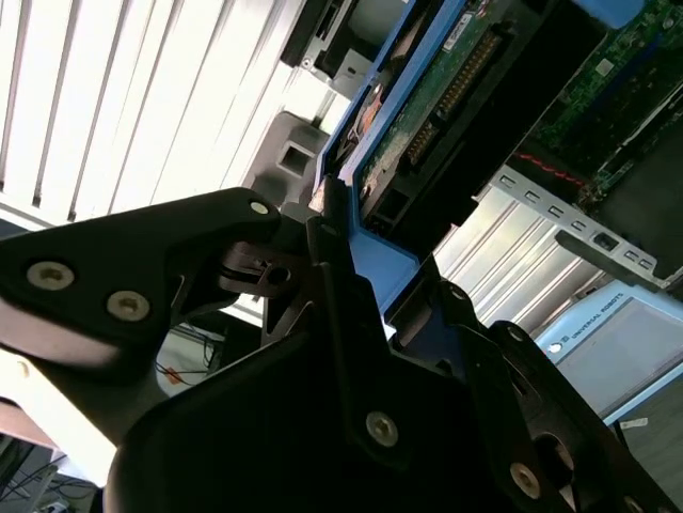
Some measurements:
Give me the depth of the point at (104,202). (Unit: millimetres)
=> It's 477 mm away.
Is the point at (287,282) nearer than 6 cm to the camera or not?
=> no
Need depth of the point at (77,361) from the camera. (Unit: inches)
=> About 2.5 in from the camera.
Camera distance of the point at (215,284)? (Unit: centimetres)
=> Roughly 10.4 cm.
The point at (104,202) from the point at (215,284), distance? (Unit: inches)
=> It comes to 17.6 in.
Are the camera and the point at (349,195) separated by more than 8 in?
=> no
